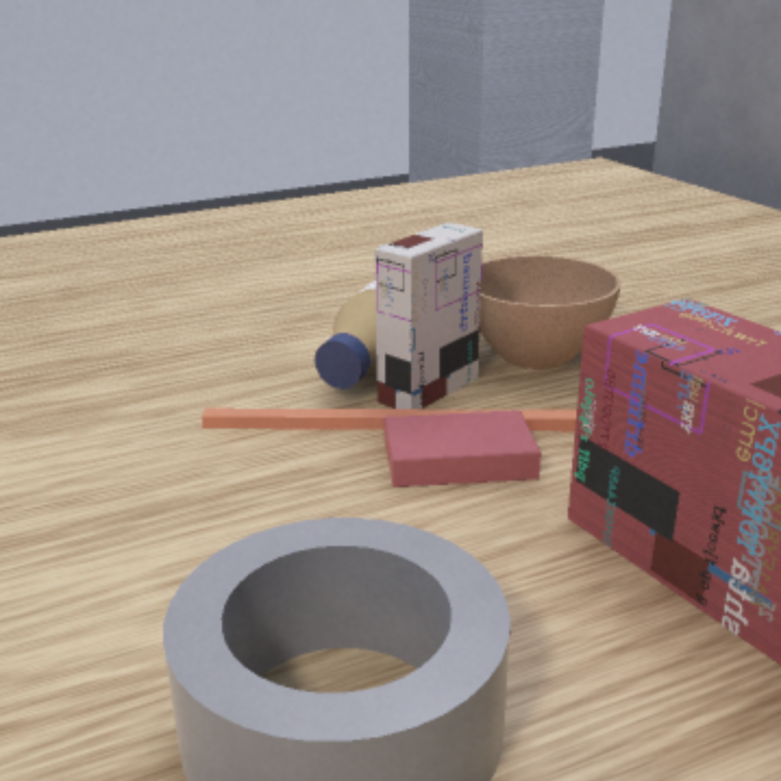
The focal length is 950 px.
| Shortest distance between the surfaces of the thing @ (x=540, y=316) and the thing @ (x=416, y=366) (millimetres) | 4 mm |
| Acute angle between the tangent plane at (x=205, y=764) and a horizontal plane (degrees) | 90 deg |
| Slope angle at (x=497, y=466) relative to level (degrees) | 89 deg |
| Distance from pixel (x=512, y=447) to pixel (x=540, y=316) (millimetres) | 111 mm |
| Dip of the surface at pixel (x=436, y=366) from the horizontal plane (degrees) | 90 deg |
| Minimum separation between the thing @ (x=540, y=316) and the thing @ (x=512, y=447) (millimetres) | 69 mm |
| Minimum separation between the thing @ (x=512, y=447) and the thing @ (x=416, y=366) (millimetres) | 31 mm |
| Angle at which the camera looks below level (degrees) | 25 deg |
